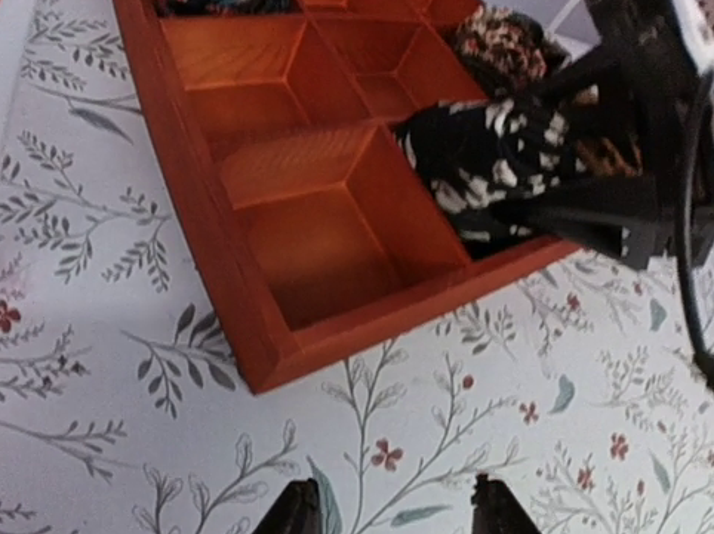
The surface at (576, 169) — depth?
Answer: The depth is 8.6 inches.
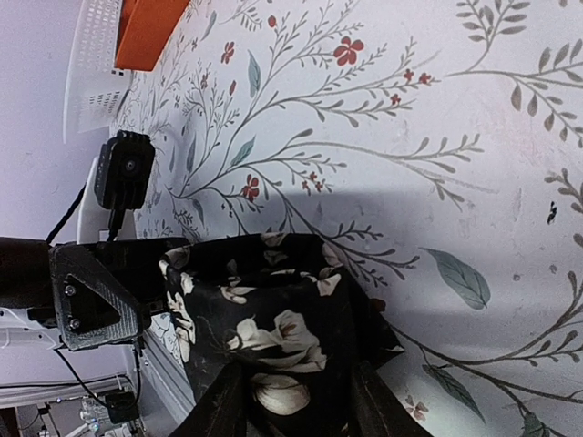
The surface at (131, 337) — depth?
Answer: The depth is 5.3 inches.
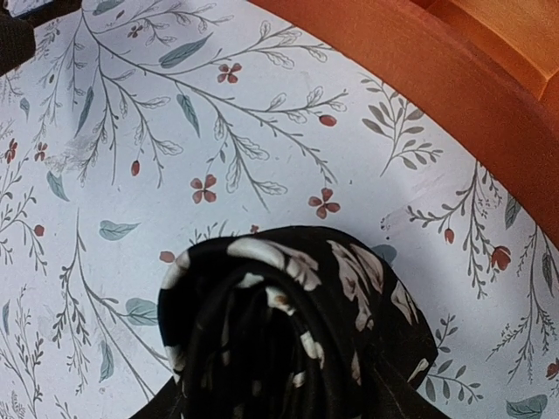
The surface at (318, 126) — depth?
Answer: The depth is 5.2 inches.
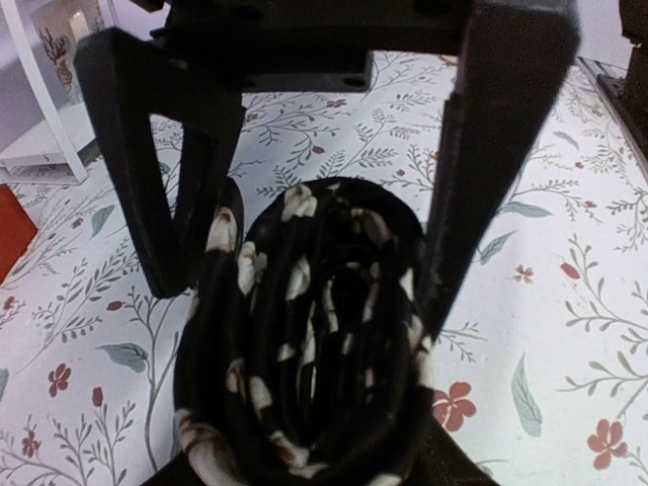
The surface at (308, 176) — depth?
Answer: The depth is 8.1 inches.
